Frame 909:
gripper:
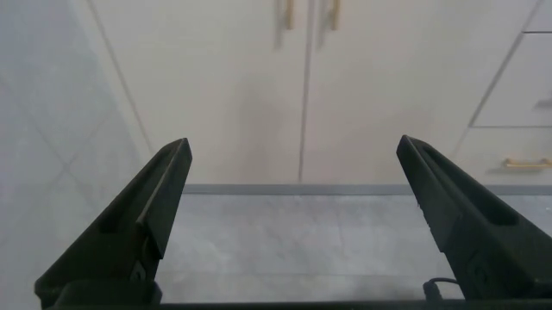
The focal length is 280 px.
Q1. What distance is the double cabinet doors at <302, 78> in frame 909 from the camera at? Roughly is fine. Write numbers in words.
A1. Sixty-one centimetres

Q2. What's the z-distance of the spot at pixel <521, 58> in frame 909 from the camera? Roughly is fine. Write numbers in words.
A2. Fifty-seven centimetres

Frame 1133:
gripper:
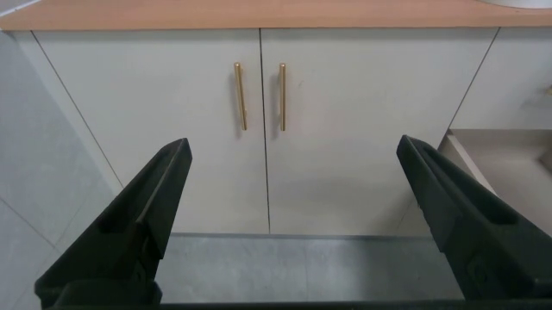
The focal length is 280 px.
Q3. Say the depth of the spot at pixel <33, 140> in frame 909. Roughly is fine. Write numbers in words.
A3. Forty-six centimetres

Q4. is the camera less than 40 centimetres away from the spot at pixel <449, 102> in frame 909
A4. Nope

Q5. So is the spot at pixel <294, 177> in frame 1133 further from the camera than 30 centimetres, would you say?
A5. Yep

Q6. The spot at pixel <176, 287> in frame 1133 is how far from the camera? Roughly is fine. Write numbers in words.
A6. Ninety-five centimetres

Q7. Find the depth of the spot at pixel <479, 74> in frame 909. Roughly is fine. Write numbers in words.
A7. Sixty centimetres

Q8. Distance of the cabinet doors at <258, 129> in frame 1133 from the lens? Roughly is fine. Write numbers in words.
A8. Sixty-three centimetres

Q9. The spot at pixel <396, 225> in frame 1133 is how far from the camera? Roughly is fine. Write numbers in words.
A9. Ninety-one centimetres

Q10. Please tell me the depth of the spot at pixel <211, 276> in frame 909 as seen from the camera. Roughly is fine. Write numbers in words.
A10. Seventy-eight centimetres

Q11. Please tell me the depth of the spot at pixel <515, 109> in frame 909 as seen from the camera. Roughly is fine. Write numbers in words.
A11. Sixty-six centimetres

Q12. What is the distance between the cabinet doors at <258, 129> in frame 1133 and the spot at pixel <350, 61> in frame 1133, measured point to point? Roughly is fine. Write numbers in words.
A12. Twenty-four centimetres

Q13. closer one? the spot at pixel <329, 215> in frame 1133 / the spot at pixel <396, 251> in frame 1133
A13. The spot at pixel <329, 215> in frame 1133

